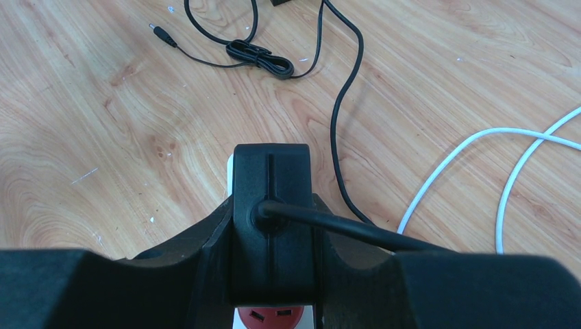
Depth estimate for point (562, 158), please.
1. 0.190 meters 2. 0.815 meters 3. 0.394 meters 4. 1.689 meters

1. 0.190 meters

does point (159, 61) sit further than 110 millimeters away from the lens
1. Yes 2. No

1. Yes

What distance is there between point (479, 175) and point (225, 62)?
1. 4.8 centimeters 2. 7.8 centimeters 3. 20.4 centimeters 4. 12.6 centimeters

3. 20.4 centimeters

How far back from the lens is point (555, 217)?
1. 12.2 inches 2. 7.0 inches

2. 7.0 inches

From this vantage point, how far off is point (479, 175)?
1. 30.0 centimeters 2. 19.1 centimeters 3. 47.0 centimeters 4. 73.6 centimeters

2. 19.1 centimeters

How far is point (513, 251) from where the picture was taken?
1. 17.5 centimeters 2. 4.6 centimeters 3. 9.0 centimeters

1. 17.5 centimeters

